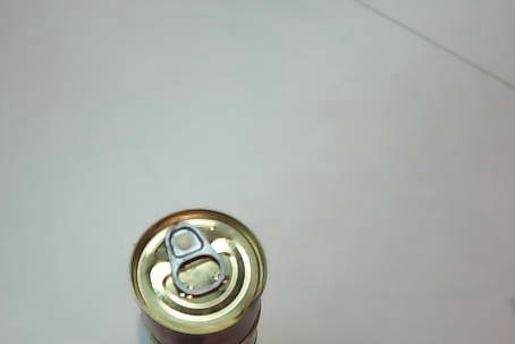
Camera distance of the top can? 20.0 cm
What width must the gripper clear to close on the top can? 5.2 cm
